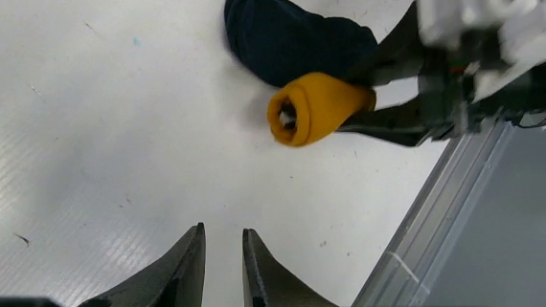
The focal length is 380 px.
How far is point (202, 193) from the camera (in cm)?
33.6
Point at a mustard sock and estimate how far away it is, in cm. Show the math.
Position in the image: (326, 101)
Opposite edges: (271, 129), (352, 85)
Size in pixels = √((352 - 271)² + (129 - 85)²) = 92 px
Actual size ≈ 7.1 cm
Distance = focal length · actual size / size in pixels = 380 · 7.1 / 92 = 29.3 cm
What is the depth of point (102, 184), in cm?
29.4
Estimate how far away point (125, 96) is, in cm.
30.0
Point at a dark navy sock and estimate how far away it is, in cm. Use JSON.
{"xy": [284, 42], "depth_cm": 35.9}
